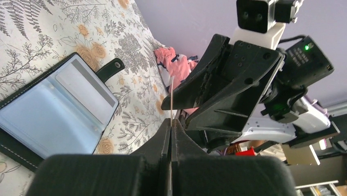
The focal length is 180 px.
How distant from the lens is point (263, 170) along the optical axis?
3.2 centimetres

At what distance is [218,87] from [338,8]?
1.985 feet

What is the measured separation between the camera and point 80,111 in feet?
0.714

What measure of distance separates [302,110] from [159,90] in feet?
1.080

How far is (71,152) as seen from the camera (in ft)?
0.624

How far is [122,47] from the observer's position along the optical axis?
0.388 meters

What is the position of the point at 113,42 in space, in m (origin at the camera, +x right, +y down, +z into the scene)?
(-0.127, -0.119, 0.363)

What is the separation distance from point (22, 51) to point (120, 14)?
11.82 inches

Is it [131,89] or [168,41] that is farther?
[168,41]

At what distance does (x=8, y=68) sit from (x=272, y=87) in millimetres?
319

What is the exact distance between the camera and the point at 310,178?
3349 millimetres

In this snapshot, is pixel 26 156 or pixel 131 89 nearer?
pixel 26 156

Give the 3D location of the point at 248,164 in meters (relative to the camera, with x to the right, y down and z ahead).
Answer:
(0.014, 0.012, 0.033)

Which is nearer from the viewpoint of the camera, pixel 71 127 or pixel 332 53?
pixel 71 127

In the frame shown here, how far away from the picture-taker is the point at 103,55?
0.319m

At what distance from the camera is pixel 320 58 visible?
0.221 metres

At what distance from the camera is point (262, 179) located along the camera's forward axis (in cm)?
3.1
